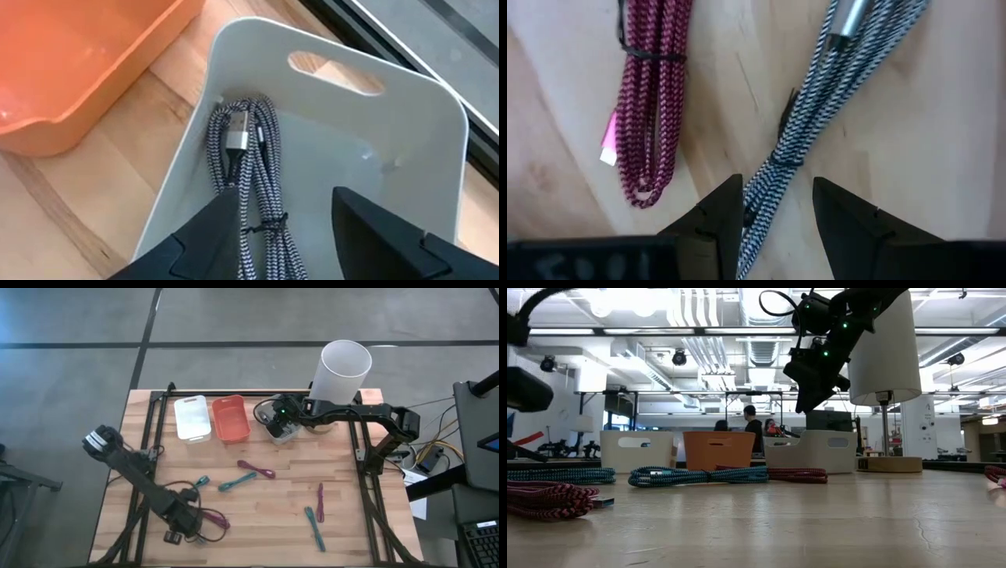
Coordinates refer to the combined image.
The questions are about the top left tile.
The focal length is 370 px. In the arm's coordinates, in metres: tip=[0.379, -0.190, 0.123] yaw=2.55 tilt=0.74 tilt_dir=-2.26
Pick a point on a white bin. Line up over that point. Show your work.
White bin: at (397, 158)
Spot straight below the gripper: (259, 249)
Gap right in the image ≈ 0.089 m
Gap up in the image ≈ 0.057 m
Image right, in the arm's axes = (cos(yaw), sin(yaw)) = (cos(2.55), sin(2.55)) = (-0.830, 0.558)
Image up, in the arm's axes = (-sin(yaw), cos(yaw)) = (-0.558, -0.830)
Move = gap right * image right + gap up * image up = 0.089 * (-0.830, 0.558) + 0.057 * (-0.558, -0.830) = (-0.106, 0.002) m
New position = tip + move = (0.379, -0.190) + (-0.106, 0.002) = (0.273, -0.188) m
Distance to move = sqrt((-0.106)^2 + 0.002^2) = 0.106 m
Lined up to begin with (within 0.02 m)? 0.106 >= 0.02, so no
